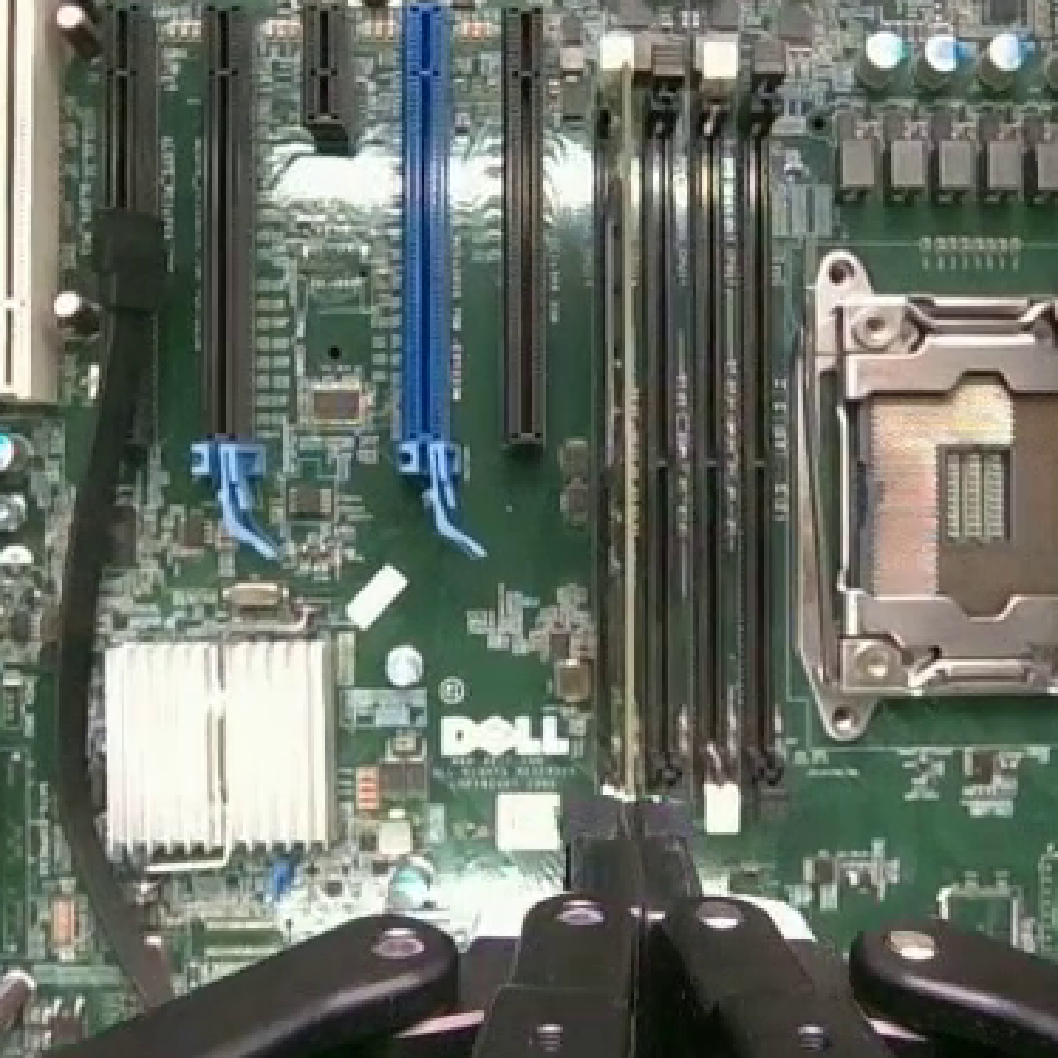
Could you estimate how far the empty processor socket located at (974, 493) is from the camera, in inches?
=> About 9.3 in
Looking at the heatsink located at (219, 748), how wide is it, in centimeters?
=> About 4.5 cm
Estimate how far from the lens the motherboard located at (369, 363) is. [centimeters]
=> About 23.4 cm
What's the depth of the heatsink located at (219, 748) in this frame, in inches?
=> About 8.9 in
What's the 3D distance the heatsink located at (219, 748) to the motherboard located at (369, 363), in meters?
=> About 0.085 m
